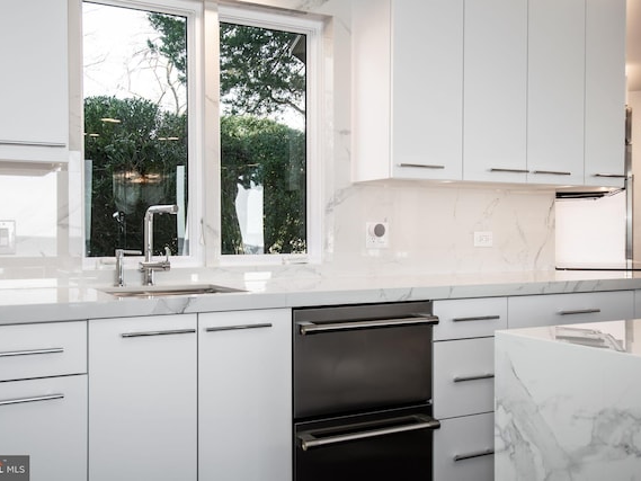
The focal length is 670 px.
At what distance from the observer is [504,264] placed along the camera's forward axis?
3.65 meters

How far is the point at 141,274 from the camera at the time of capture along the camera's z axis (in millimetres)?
2694

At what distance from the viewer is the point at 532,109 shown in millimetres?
3287

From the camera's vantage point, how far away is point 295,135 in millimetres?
3216

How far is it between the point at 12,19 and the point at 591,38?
273 centimetres

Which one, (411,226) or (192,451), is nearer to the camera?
(192,451)

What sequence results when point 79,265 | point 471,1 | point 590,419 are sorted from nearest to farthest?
point 590,419, point 79,265, point 471,1

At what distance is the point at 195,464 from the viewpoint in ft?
6.99

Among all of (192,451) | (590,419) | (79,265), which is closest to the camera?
(590,419)

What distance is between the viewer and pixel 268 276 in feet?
9.91

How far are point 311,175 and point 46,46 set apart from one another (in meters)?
1.35

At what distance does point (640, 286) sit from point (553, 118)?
2.99 ft

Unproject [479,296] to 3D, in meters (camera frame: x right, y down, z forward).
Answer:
(0.65, 0.23, 2.76)

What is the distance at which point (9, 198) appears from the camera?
97.3 inches

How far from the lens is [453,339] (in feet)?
8.79

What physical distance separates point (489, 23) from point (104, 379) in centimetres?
233

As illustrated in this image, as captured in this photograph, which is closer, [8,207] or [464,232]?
[8,207]

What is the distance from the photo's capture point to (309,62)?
10.7 feet

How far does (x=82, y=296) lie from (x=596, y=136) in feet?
8.70

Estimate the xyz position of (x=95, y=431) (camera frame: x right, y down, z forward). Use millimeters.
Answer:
(-666, 566, 1980)

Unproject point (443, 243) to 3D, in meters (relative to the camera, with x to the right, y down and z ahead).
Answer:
(0.63, 0.02, 3.44)

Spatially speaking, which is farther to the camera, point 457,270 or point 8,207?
point 457,270

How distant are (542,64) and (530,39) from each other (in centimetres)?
14
